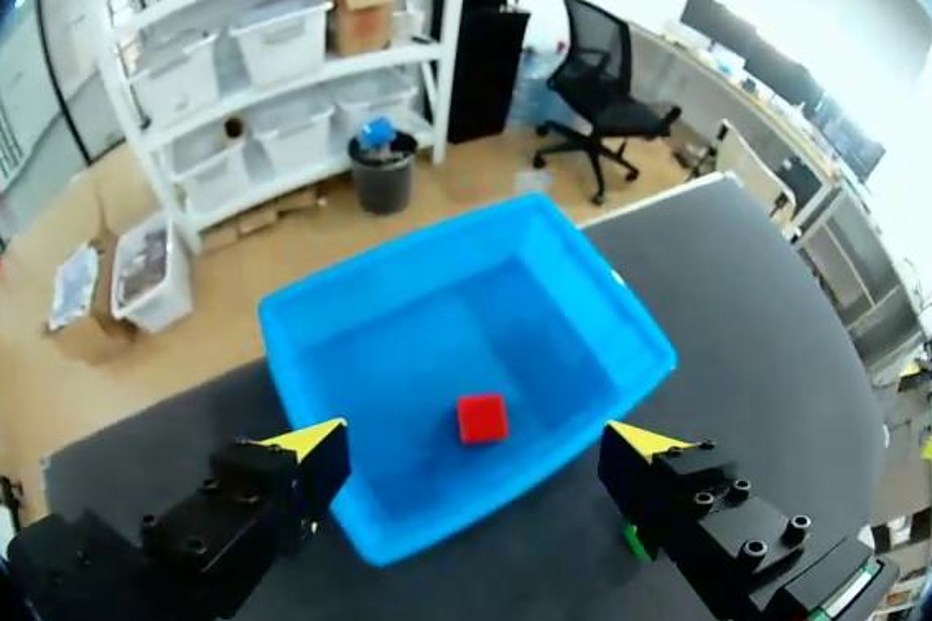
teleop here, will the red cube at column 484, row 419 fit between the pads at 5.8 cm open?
Yes
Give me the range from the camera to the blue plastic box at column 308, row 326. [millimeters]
224 mm
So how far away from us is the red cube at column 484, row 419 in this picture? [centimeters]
21.3 cm
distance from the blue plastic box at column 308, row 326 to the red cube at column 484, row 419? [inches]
5.3 in
